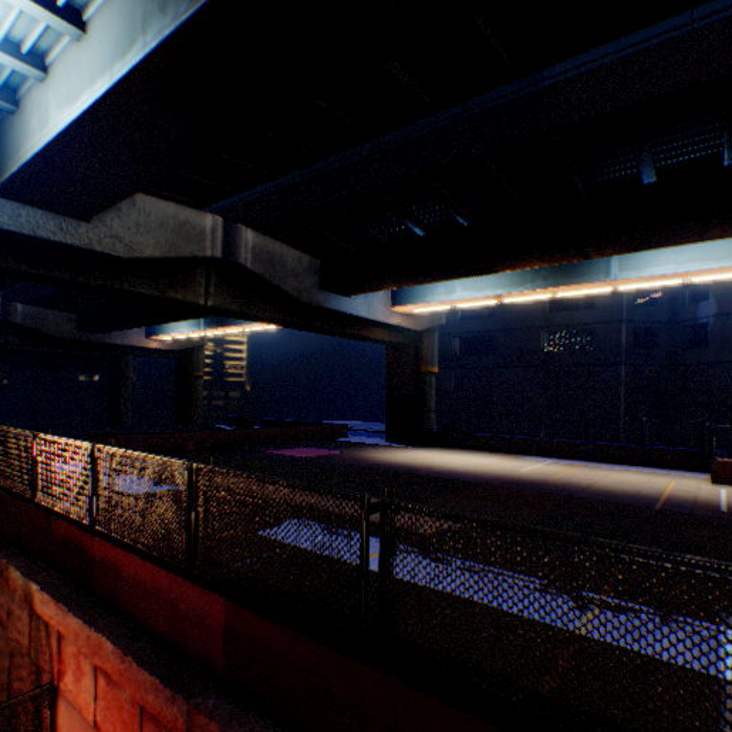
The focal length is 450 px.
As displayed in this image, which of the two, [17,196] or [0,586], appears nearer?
[0,586]

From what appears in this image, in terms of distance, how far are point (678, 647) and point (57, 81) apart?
13.3 m

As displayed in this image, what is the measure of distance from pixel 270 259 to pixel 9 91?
29.2ft

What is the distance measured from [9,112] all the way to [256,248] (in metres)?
8.10

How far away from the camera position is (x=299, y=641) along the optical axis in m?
3.76

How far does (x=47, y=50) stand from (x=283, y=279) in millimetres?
10164

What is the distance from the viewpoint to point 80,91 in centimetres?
815

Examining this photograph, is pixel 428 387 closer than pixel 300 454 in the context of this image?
No

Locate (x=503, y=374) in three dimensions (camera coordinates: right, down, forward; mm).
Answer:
(11069, 744, 36312)

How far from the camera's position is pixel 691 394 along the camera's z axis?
1183 inches

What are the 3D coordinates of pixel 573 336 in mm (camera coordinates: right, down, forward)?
(15538, -2166, 34061)

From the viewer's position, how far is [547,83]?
36.1ft

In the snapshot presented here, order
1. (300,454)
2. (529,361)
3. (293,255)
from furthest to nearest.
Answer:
(529,361) → (300,454) → (293,255)

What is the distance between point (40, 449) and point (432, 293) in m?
18.1

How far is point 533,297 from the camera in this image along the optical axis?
20.7 m

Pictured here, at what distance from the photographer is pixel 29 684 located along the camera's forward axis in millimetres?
7198

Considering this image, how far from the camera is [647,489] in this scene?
1519cm

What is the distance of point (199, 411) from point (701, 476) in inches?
1582

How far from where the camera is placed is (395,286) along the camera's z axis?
64.2 ft

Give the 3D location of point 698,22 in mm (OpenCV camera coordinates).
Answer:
(6474, -6652, 9258)

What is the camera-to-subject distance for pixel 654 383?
31777 millimetres

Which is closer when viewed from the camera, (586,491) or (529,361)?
(586,491)

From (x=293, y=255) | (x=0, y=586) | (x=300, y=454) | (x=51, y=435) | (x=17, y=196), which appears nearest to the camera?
(x=51, y=435)
